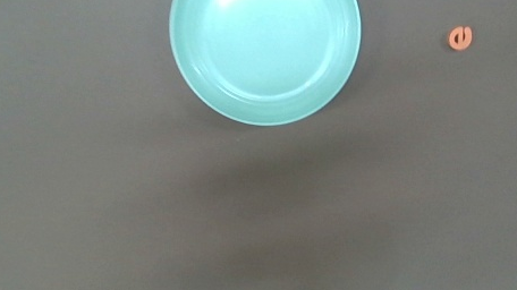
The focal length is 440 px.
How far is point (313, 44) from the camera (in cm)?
47.7
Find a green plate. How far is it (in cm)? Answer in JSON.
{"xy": [265, 17], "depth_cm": 46.8}
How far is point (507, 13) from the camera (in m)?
0.483
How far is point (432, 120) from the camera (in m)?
0.515
